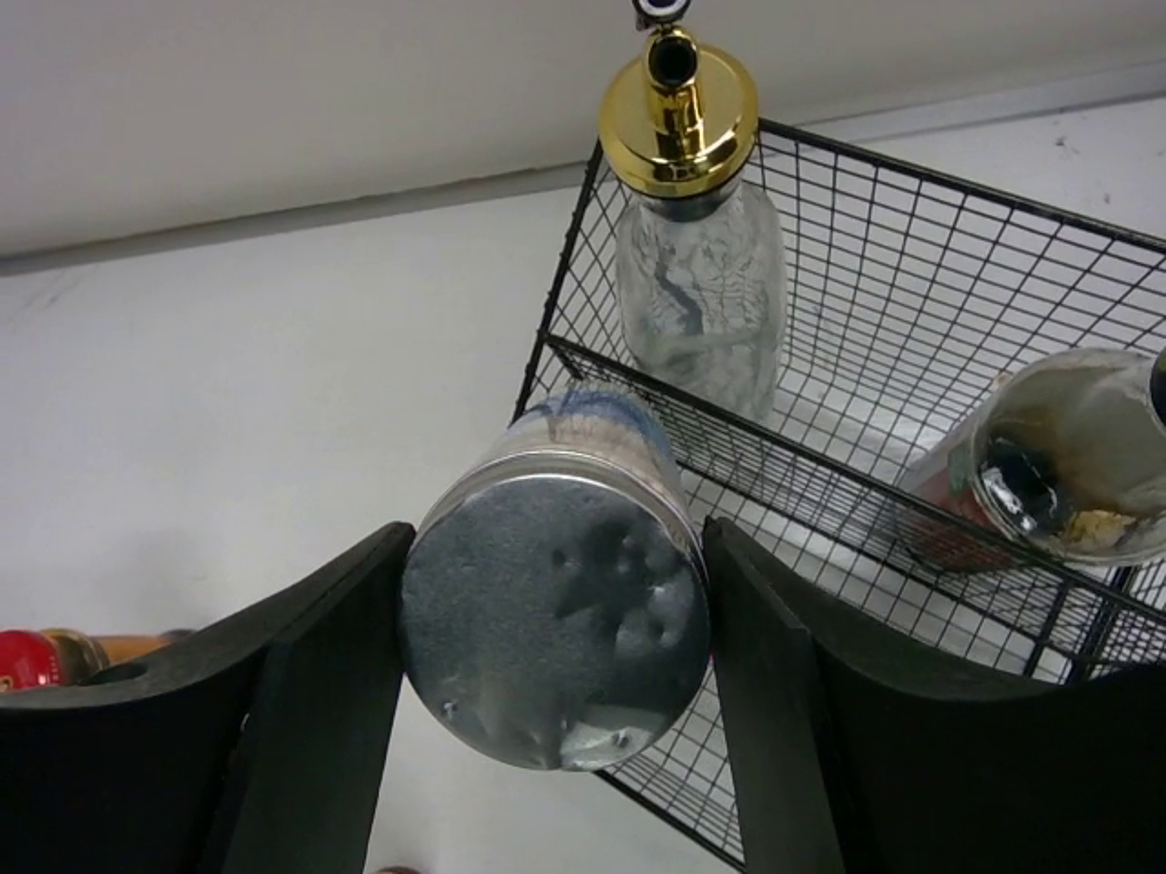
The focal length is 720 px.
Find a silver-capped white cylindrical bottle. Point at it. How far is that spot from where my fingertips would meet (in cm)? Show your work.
Where the fingertips would meet: pixel (561, 535), depth ≈ 14.9 cm
Silver-capped white cylindrical bottle: pixel (547, 638), depth ≈ 12.5 cm
Ahead = object depth − fingertip depth = 12.5 − 14.9 = -2.4 cm
Right of the fingertips ≈ -0.2 cm
Down from the fingertips ≈ 1.5 cm
Distance = √(ahead² + right² + down²) = √((-2.4)² + (-0.2)² + 1.5²) = 2.8 cm
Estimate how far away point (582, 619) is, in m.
0.12
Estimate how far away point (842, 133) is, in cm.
47.6
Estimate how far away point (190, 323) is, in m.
0.57
